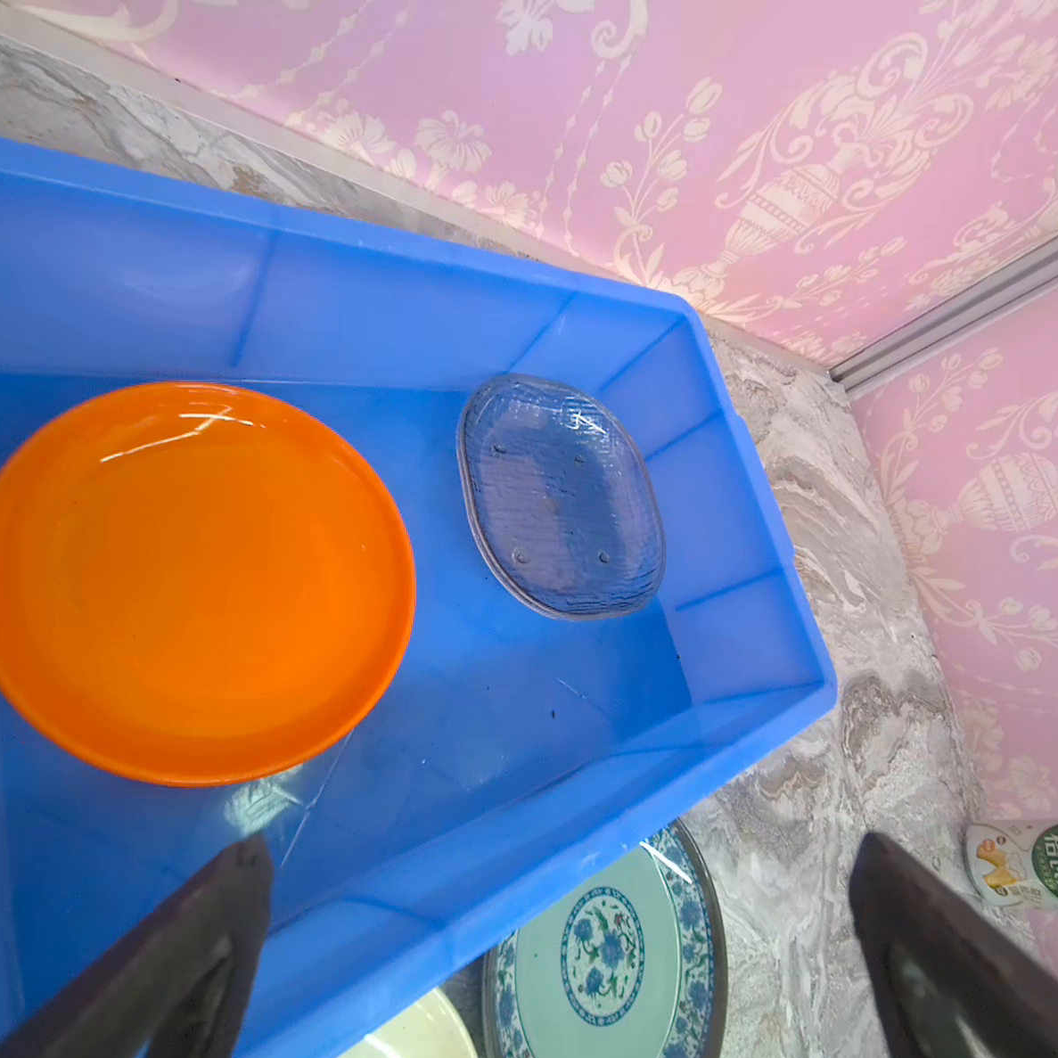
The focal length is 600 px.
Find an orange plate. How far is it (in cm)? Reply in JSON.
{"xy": [189, 554], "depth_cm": 23.4}
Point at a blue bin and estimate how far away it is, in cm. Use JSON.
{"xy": [23, 280], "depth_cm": 19.6}
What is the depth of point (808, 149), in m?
0.468
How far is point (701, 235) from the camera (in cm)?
53.3
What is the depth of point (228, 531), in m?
0.246
